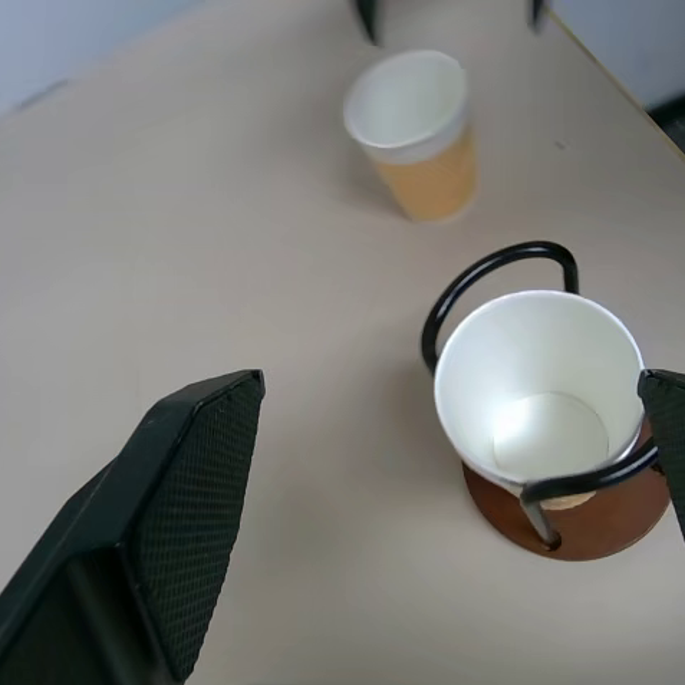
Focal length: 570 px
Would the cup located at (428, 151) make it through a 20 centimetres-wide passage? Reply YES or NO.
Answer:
YES
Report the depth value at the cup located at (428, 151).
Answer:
12.3 inches
